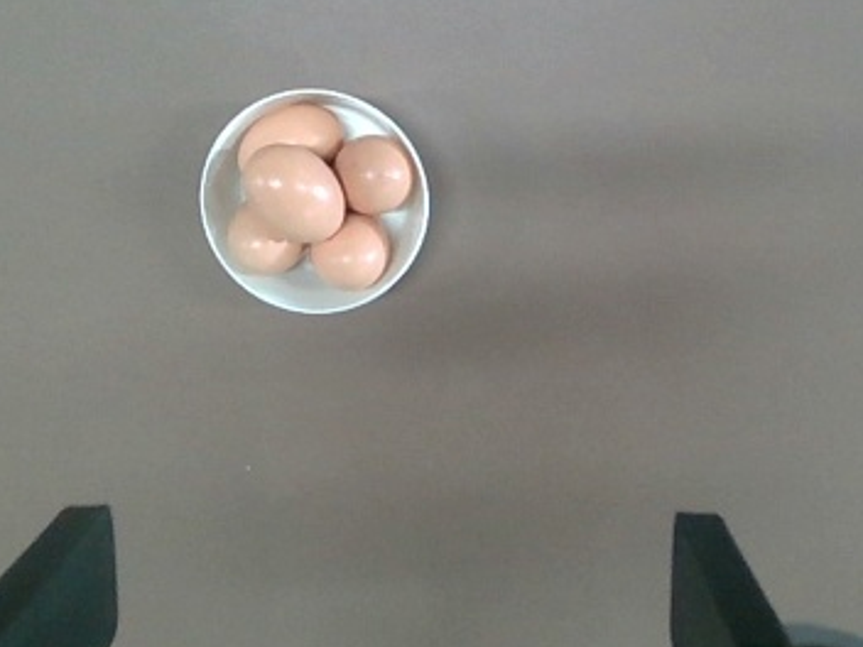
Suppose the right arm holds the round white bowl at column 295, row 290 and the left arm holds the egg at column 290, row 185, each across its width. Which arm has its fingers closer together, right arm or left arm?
Left arm.
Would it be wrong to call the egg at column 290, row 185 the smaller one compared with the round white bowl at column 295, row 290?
No.
